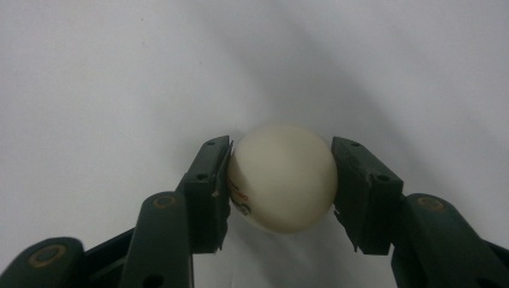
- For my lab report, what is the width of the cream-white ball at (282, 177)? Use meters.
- Probably around 0.03 meters.
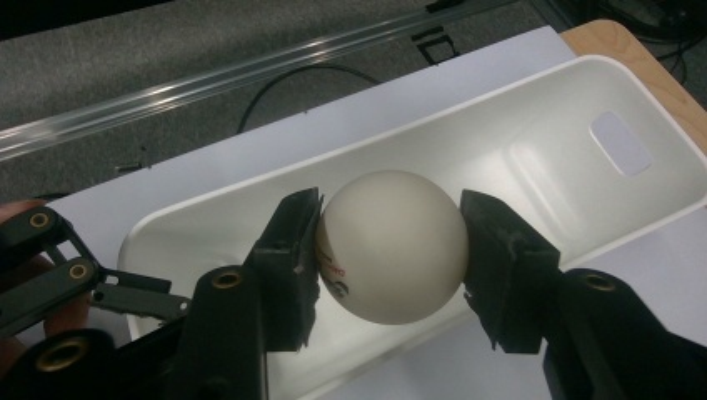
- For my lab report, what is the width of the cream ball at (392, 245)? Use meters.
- Probably around 0.04 meters.
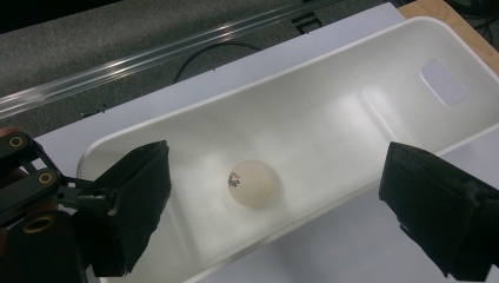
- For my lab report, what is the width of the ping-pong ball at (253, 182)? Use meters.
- Probably around 0.05 meters.
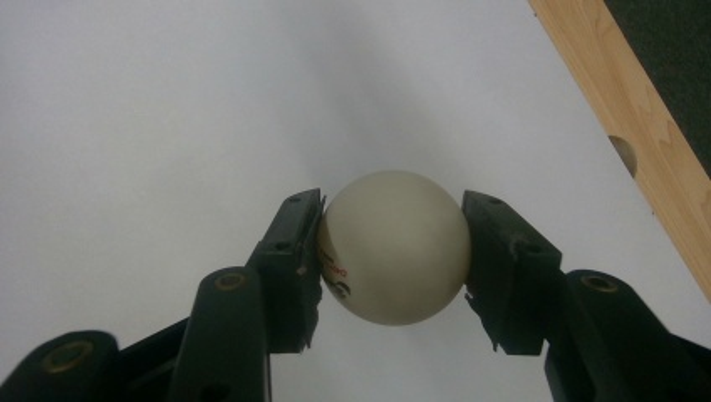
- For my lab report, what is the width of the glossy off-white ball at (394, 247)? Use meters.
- Probably around 0.04 meters.
